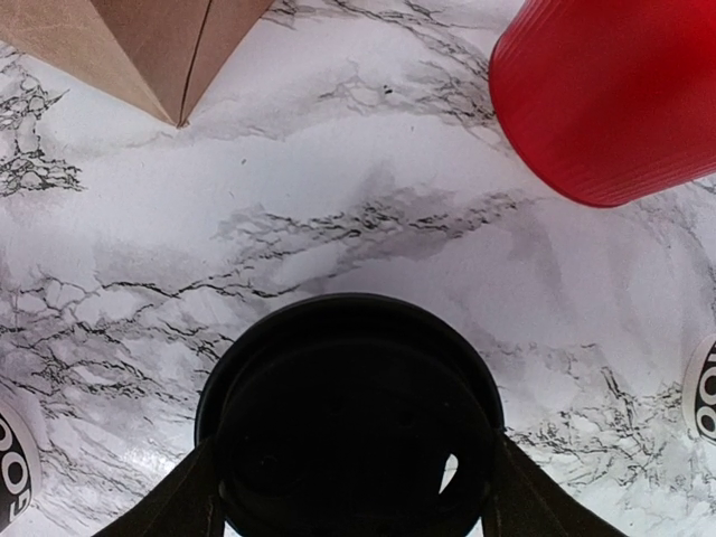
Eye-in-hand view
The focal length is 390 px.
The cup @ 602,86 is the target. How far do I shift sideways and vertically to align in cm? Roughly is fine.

8 centimeters to the right, 10 centimeters up.

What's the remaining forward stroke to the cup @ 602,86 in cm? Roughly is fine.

5 centimeters.

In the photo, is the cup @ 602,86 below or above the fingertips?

Above.

